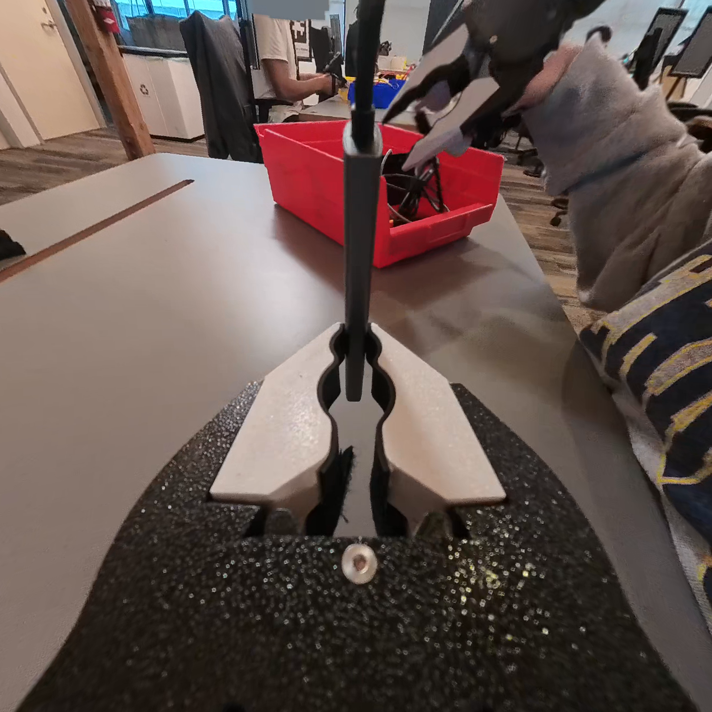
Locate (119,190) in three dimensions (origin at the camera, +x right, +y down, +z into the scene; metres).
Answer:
(-0.391, -0.273, 0.493)

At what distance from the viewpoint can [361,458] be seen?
19.4 cm

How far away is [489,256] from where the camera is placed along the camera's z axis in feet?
1.347

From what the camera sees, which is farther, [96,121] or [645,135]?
[96,121]

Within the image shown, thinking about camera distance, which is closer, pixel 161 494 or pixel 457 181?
pixel 161 494

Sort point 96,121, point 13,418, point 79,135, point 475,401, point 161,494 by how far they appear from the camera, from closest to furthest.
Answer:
point 161,494
point 475,401
point 13,418
point 79,135
point 96,121

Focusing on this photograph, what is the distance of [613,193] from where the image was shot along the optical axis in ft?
0.989

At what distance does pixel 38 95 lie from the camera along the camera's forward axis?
3107 millimetres

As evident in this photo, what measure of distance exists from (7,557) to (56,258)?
330 mm

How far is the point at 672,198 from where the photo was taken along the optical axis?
0.907 ft

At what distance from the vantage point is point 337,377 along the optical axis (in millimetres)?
105

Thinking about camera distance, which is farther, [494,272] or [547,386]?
[494,272]

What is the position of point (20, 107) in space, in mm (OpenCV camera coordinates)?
(-3317, -2456, 2951)

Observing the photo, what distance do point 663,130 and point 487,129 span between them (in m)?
0.149

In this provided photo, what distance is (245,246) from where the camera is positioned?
388mm

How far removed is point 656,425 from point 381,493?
0.554 ft

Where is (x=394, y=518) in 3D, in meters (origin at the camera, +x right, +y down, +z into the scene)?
(0.022, 0.092, 0.170)

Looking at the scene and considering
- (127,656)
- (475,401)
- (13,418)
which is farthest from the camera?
(13,418)

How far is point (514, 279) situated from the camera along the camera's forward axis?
1.217 feet

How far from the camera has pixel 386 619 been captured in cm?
4.4

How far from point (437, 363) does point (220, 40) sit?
2.210 metres

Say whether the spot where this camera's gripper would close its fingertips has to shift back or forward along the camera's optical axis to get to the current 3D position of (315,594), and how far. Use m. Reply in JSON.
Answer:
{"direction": "back", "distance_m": 0.106}

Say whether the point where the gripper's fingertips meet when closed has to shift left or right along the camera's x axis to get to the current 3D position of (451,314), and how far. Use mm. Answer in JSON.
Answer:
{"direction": "right", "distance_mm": 100}

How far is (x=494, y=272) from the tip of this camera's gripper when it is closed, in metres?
0.301

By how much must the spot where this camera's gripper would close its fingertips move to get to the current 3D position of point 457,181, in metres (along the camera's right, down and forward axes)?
(0.148, -0.239, 0.282)

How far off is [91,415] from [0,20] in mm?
5071

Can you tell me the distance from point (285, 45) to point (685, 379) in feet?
6.918
